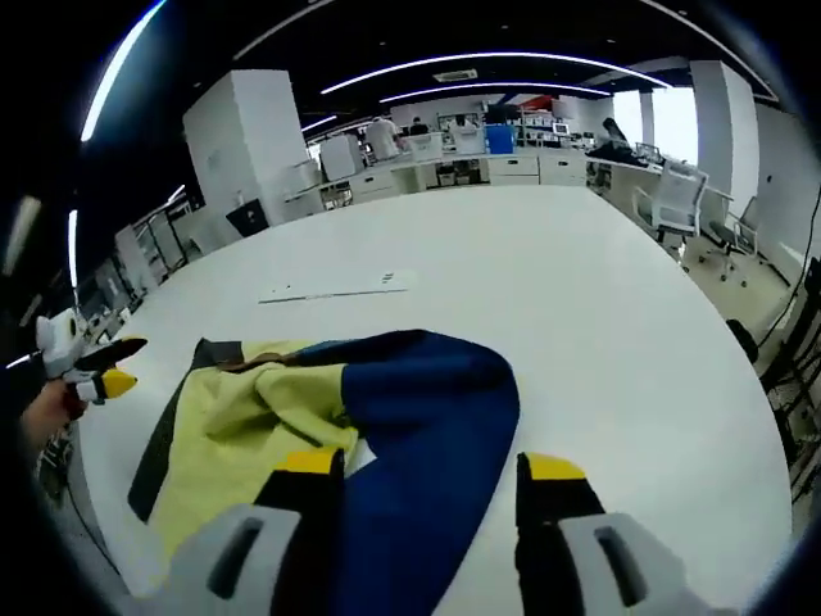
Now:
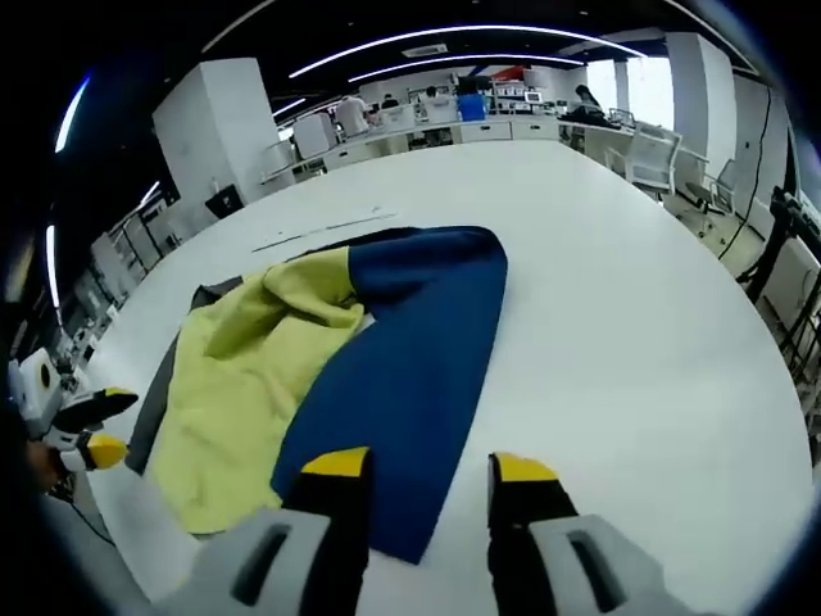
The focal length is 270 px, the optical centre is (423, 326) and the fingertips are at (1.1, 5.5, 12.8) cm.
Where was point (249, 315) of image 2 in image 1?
[243, 413]
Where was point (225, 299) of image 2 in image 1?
[220, 379]
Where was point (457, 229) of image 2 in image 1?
[466, 350]
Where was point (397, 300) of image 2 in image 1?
[395, 432]
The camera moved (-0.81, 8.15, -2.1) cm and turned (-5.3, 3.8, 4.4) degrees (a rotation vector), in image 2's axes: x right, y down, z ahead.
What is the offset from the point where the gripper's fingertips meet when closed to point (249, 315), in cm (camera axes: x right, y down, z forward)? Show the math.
Same point in image 1: (243, 413)
Lens distortion: too large to triangulate
Depth by eye ≈ 20.9 cm
Right of the camera ≈ -15.9 cm
Down from the camera ≈ -1.1 cm
From the fingertips = (right, down, depth) − fingertips = (-15.9, -1.1, 20.9) − (1.1, 5.5, 12.8) = (-17.0, -6.6, 8.1) cm
Between the fingers? no
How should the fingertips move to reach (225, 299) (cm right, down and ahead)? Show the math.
Same point in image 1: (220, 379)
Lens distortion: too large to triangulate
Depth by eye ≈ 21.4 cm
Right of the camera ≈ -19.7 cm
Down from the camera ≈ -2.7 cm
From the fingertips = (right, down, depth) − fingertips = (-19.7, -2.7, 21.4) − (1.1, 5.5, 12.8) = (-20.8, -8.2, 8.6) cm
Between the fingers? no
